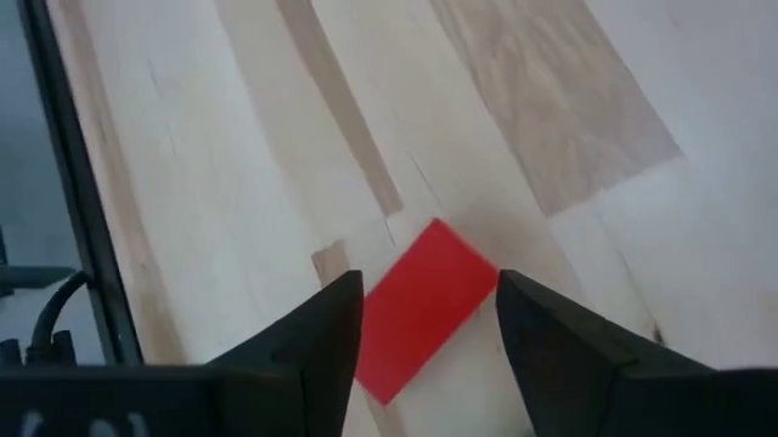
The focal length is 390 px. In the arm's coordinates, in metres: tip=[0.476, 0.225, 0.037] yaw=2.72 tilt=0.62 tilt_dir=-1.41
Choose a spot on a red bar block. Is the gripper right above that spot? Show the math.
Red bar block: pixel (419, 318)
Spot straight below the gripper: (440, 286)
Gap right in the image: about -0.007 m
Gap up in the image: about -0.010 m
Image right, in the arm's axes = (cos(yaw), sin(yaw)) = (cos(2.72), sin(2.72)) = (-0.912, 0.409)
Image up, in the arm's axes = (-sin(yaw), cos(yaw)) = (-0.409, -0.912)
Move = gap right * image right + gap up * image up = -0.007 * (-0.912, 0.409) + (-0.010) * (-0.409, -0.912) = (0.010, 0.006) m
New position = tip + move = (0.476, 0.225) + (0.010, 0.006) = (0.486, 0.231) m
Length of the move = sqrt(0.010^2 + 0.006^2) = 0.012 m
Lined up (within 0.02 m)? 0.012 < 0.02, so yes
